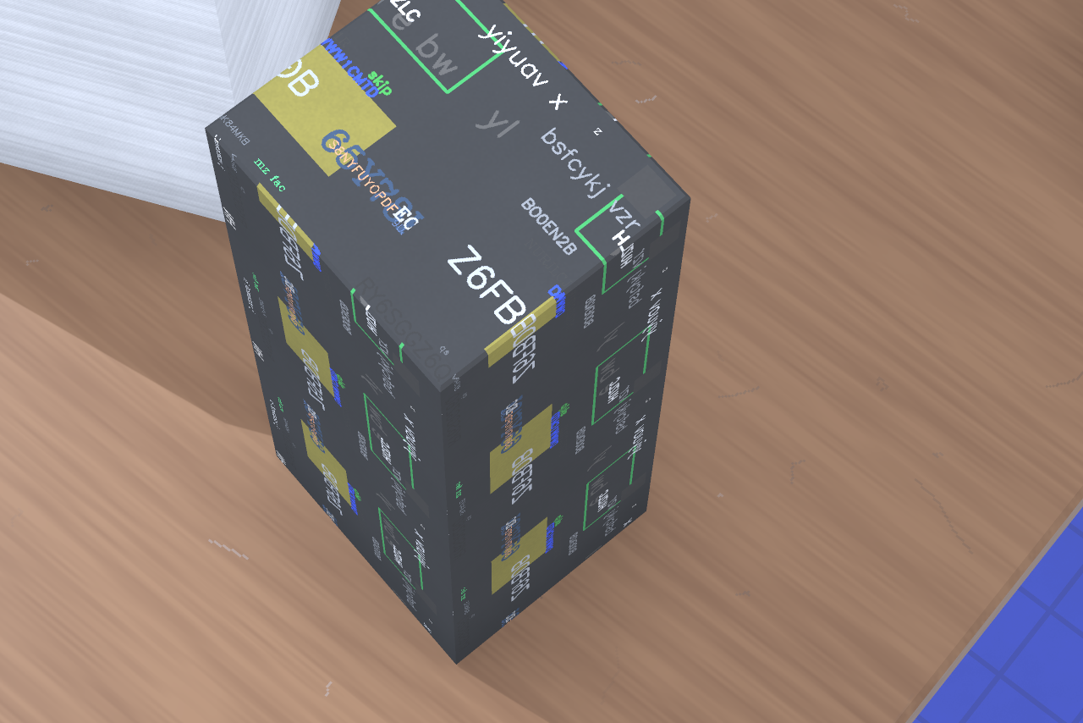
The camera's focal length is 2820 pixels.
Query: In this picture, how far from the camera is the box seen at <453, 301>? Use centimetres.
Result: 56 centimeters
Query: What's the depth to pixel <949, 679>? Use centimetres.
Result: 162 centimeters
Query: Which one is farther, camera-wise: pixel <606, 372> or pixel <671, 377>?
Result: pixel <671, 377>
